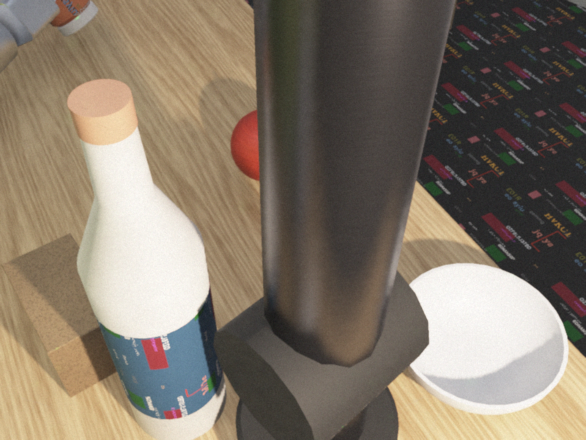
1. Does the camera see the bottle at (145, 274) at a greater distance than the box at (61, 312)? Answer yes or no.
no
2. From where this photo was taken, how far away is the bowl at (487, 339)? In centimeters, please. Tell me briefly.
Around 56.5 centimeters.
3. Tell me if the jar at (73, 15) is nearer to the camera than 100 centimeters. Answer yes or no.
yes
4. Next: the spot at (260, 316) or the spot at (464, 348), which is closer to the camera? Tell me briefly.
the spot at (260, 316)
5. Quick one: the spot at (546, 290) or the spot at (526, 54), which is farther out from the camera? Answer in a sentence.
The spot at (526, 54) is the more distant one.
6. What depth would a depth sensor at the camera report for the spot at (557, 280)? In centimeters, please. Answer in a sentence.
It's roughly 171.3 centimeters from the lens.
